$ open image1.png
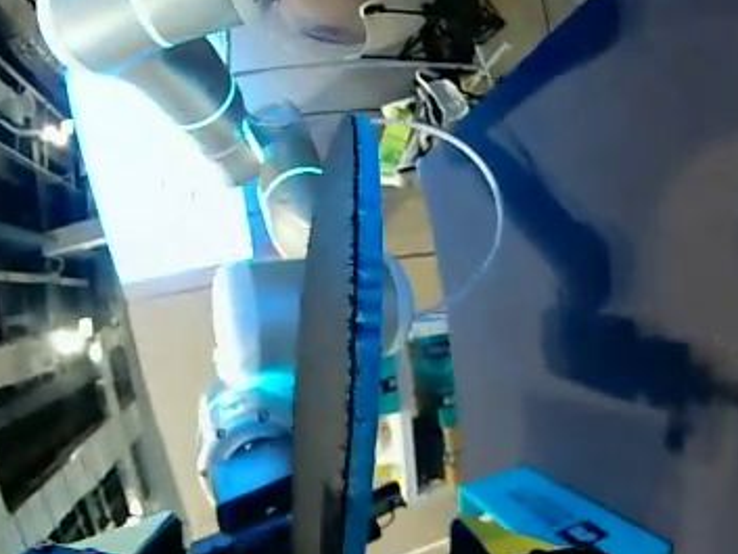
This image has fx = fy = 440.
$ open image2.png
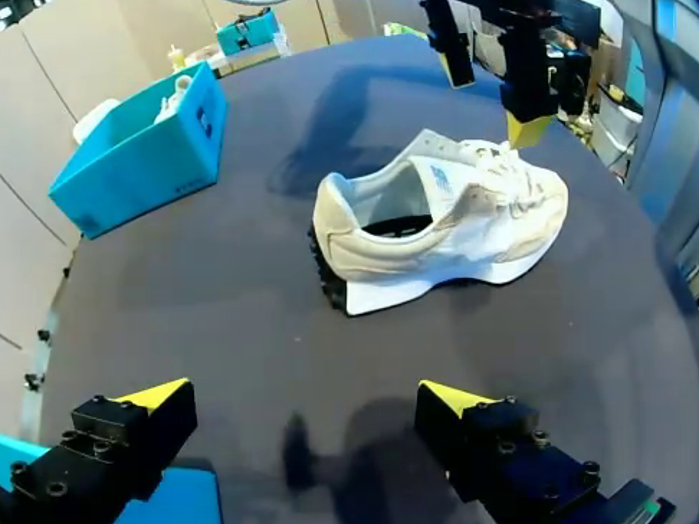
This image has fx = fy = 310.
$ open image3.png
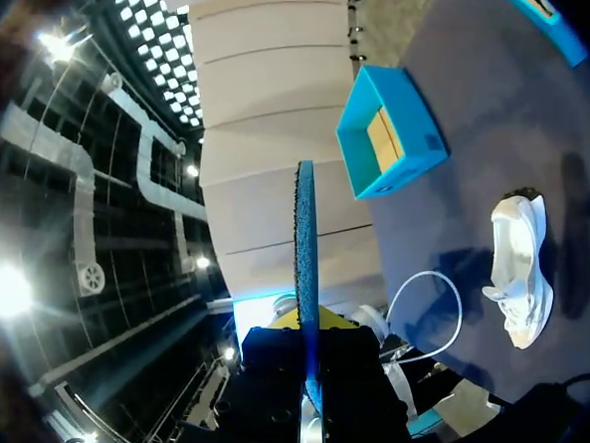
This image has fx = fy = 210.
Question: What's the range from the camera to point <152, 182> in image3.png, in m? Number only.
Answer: 4.63

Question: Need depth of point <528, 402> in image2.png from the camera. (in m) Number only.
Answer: 0.21

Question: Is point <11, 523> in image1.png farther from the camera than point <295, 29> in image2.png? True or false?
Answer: true

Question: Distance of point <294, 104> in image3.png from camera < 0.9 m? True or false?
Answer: false

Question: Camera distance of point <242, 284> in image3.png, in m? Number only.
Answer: 2.00

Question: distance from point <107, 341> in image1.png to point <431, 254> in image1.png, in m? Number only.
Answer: 5.58

